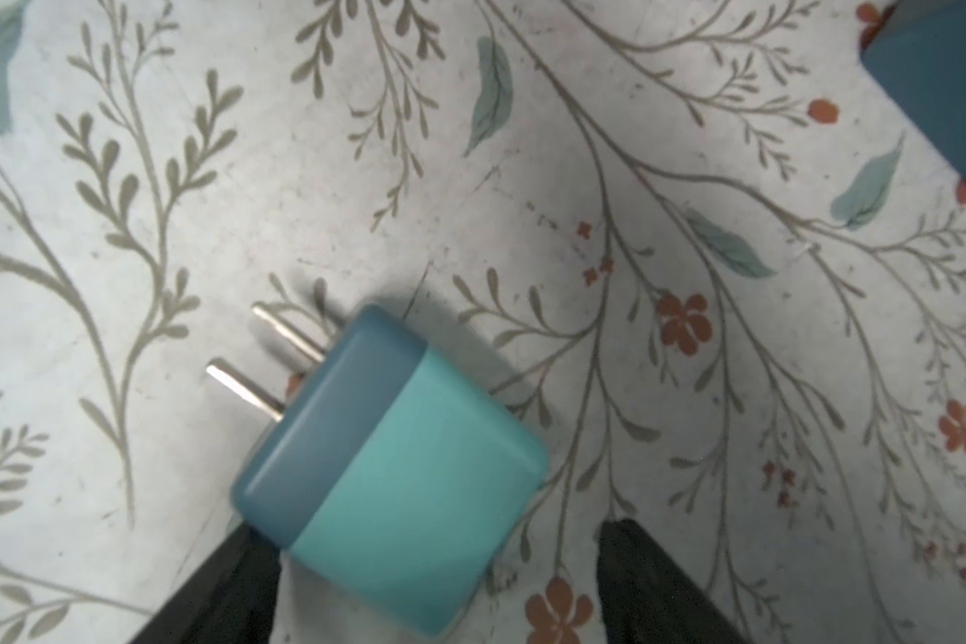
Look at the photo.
Which way is the turquoise plug seen at 396,471 from the fingertips, left or right, and how far? Round it. Say it as you would aloud. one centimetre left
How much higher or lower than the tool line is the turquoise plug seen at 396,471, as seen by the wrist camera? Round it. Say it as you would aloud. two centimetres up
